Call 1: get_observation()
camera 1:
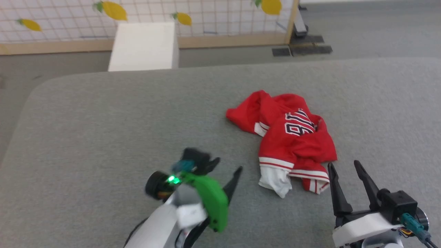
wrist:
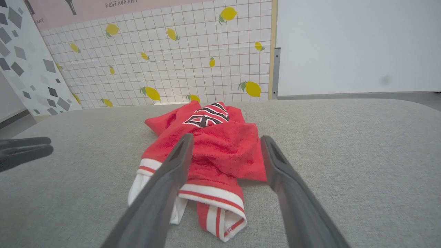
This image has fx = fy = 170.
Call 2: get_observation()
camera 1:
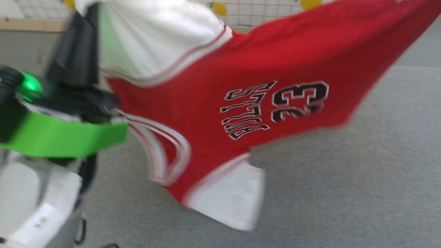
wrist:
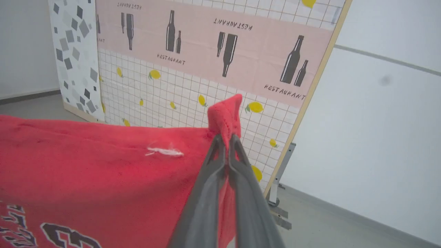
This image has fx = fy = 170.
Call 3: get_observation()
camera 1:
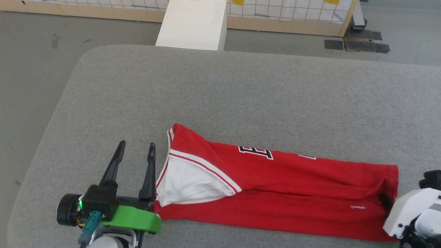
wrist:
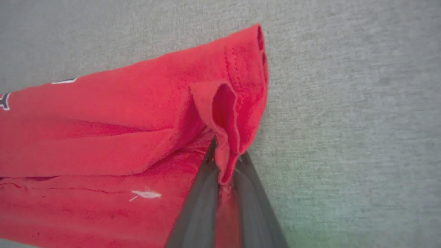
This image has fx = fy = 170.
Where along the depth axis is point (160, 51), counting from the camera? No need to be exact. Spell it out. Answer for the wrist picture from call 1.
eighty centimetres
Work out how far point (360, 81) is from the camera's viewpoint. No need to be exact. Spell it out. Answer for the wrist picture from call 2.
sixty-nine centimetres
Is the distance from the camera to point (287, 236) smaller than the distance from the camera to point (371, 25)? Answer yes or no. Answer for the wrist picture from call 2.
no
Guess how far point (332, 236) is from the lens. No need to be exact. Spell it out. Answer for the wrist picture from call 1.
five centimetres
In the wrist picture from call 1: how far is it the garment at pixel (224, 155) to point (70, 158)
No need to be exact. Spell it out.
twenty-eight centimetres
